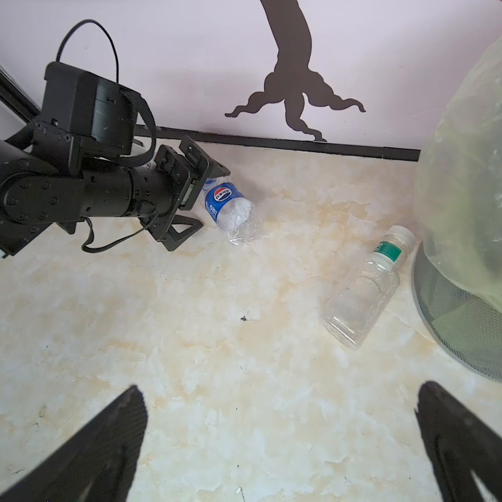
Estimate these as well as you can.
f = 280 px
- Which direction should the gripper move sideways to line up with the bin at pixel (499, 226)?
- Right.
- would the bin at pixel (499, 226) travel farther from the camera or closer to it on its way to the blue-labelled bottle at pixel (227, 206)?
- Farther.
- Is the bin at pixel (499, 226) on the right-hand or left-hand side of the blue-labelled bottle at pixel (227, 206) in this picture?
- Right.
